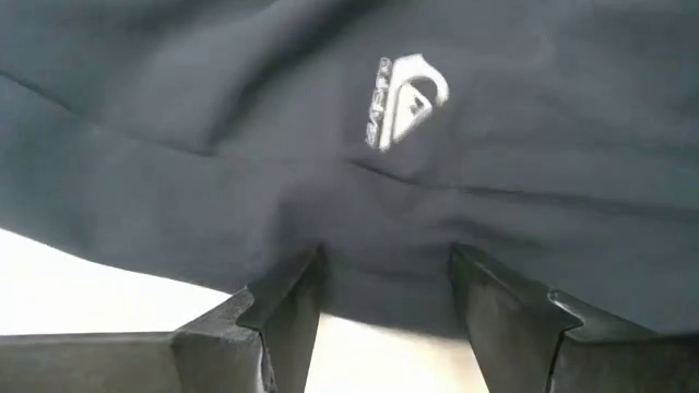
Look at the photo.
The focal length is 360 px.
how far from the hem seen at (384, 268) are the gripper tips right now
The hem seen at (384, 268) is 0.6 centimetres away.
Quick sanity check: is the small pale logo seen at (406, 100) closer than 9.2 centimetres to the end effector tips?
Yes
